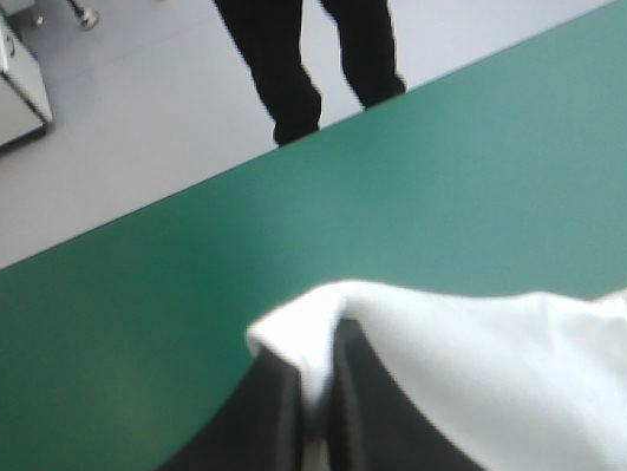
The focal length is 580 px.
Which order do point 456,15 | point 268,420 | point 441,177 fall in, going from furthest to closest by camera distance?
point 456,15 > point 441,177 > point 268,420

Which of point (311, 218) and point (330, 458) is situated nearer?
point (330, 458)

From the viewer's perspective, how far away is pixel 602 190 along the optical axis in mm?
578

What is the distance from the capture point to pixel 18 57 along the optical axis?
7.390ft

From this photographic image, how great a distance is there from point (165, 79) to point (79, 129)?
0.36 metres

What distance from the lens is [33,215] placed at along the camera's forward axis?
1.94m

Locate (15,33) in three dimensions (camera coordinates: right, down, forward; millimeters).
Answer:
(-1251, -852, 2450)

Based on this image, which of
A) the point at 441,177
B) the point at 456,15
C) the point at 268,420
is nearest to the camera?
the point at 268,420

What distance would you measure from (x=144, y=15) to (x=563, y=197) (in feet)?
7.73

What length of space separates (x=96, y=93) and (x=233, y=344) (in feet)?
6.43

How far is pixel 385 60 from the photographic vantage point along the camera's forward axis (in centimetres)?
135.8

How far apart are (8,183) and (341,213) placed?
1.81 metres

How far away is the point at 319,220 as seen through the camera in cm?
64.2

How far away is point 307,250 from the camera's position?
0.62 meters

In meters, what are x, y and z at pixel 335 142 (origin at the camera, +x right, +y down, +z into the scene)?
(0.027, -0.114, 0.707)

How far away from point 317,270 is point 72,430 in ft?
0.91

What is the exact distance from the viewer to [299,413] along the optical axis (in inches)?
3.59

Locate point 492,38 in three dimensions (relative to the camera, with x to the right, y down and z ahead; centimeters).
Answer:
(56.5, -62.3, 181.9)

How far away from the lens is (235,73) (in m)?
2.13

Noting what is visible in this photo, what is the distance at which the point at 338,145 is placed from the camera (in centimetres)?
70.2

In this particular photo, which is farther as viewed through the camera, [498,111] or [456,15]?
[456,15]

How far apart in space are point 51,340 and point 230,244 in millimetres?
214

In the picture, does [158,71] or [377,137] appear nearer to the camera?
[377,137]
